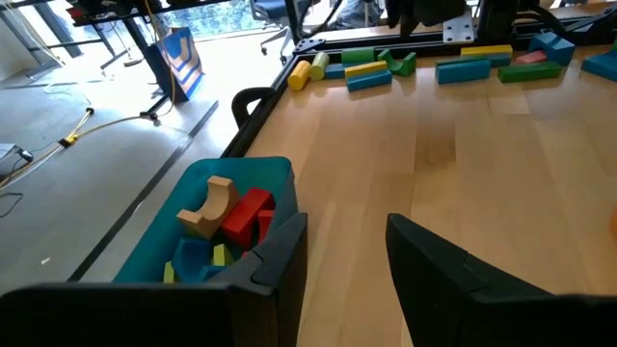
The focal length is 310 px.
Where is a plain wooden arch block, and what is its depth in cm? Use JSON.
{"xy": [202, 221], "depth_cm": 29.8}
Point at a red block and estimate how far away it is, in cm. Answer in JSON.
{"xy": [257, 200], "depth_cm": 33.7}
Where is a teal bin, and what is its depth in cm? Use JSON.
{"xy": [255, 173], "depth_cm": 35.1}
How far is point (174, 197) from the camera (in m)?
0.330
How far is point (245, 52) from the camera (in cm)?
338.9
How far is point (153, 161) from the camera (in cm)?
214.9
